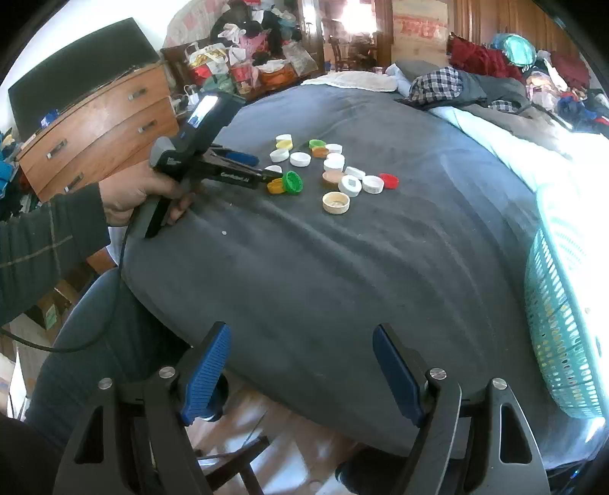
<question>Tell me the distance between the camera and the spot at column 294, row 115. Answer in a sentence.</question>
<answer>The distance from the camera to the spot at column 294, row 115 is 527mm.</answer>
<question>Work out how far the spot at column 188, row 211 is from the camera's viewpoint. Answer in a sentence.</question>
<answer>Along the camera's viewing axis, the spot at column 188, row 211 is 294mm out.</answer>
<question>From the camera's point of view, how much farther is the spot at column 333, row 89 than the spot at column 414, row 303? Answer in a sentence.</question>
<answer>In this image, the spot at column 333, row 89 is behind the spot at column 414, row 303 by roughly 535mm.</answer>
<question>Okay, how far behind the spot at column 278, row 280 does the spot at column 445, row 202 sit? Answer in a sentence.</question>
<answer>Compared with the spot at column 278, row 280, the spot at column 445, row 202 is farther from the lens by 67mm.</answer>
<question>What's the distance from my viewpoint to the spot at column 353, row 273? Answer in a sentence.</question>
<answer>The camera is separated from the spot at column 353, row 273 by 220mm.</answer>
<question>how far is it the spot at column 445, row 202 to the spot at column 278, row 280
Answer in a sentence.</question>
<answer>The 3D distance between the spot at column 445, row 202 and the spot at column 278, row 280 comes to 265mm.</answer>
